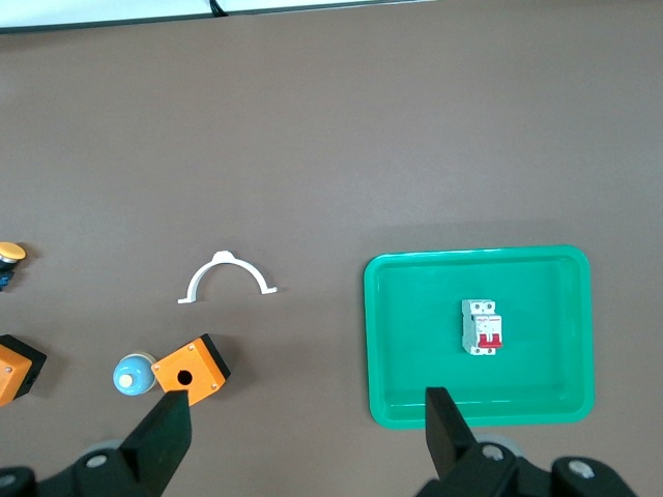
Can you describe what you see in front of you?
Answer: I see a plain grey-brown surface with a green tray on the right holding a small white device with a red switch. To the left are a white curved piece, a blue rounded object, a couple of orange and black blocks and an item with a yellow-orange top at the edge. Two black gripper fingers reach in from the bottom.
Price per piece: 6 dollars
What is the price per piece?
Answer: 6 dollars
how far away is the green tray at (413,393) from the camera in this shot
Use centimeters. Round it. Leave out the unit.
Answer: 62
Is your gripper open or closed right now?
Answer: My gripper is open, with its two black fingers spread wide apart.
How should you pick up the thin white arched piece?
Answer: Gently, by the middle of its arch.
